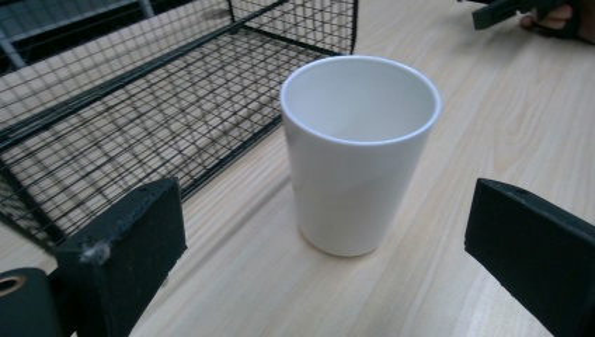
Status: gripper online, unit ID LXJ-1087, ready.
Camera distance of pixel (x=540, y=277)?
7.0 cm
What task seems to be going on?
The gripper seems to be reaching to grasp a white cup.
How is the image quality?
Slightly soft and grainy, with fairly even lighting.
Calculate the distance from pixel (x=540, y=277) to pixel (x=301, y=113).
12.7 cm
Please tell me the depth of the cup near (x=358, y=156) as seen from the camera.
12.1 cm
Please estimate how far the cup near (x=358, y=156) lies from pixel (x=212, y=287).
12.4 cm
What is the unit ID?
The unit ID is LXJ-1087.
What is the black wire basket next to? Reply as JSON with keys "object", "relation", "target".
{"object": "black wire basket", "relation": "next to", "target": "white cup"}
